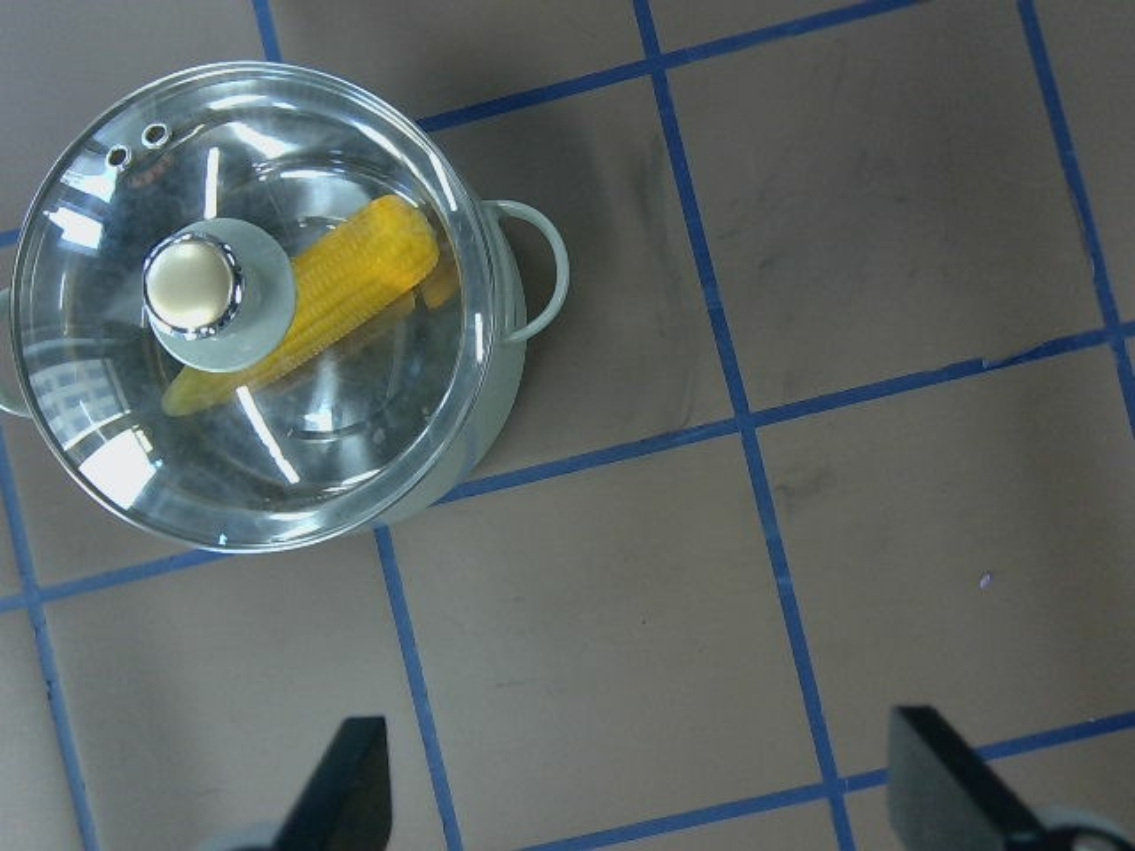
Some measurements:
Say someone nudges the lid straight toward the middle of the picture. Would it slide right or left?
Right.
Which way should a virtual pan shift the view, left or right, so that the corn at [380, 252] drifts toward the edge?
Right.
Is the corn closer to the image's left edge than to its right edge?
Yes.
